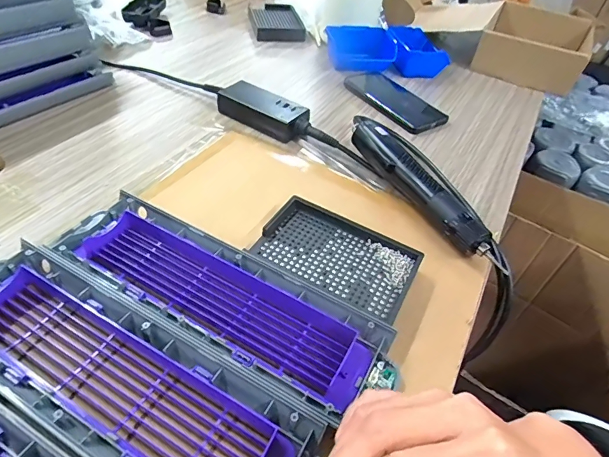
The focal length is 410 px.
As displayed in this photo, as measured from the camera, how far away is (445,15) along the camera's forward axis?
0.963 m

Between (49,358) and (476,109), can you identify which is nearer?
(49,358)

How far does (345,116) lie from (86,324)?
1.432 feet

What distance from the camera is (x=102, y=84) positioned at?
55.9 cm

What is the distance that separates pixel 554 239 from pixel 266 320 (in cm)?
72.1

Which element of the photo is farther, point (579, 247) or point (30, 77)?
point (579, 247)

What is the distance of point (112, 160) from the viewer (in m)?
0.459

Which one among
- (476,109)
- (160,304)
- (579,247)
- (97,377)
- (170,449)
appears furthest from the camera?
(579,247)

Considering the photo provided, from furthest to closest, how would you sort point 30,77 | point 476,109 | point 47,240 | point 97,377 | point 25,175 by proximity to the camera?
point 476,109, point 30,77, point 25,175, point 47,240, point 97,377

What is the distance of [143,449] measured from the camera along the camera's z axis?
0.243 m

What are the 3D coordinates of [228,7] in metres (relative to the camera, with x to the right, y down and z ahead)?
(-0.167, -0.484, 0.895)

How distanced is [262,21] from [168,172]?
20.06 inches

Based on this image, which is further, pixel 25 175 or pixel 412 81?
pixel 412 81

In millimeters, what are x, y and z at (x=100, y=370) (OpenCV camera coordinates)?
(-137, 96, 275)

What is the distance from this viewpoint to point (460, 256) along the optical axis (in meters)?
0.401

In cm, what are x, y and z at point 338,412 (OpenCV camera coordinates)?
(2.2, 12.0, 26.8)

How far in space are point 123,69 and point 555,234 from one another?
829mm

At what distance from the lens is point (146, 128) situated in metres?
0.513

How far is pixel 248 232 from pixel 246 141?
153mm

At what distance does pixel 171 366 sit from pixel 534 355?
0.962 metres

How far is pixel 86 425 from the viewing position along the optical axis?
246mm

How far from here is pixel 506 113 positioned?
2.152 ft

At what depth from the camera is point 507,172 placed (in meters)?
0.524
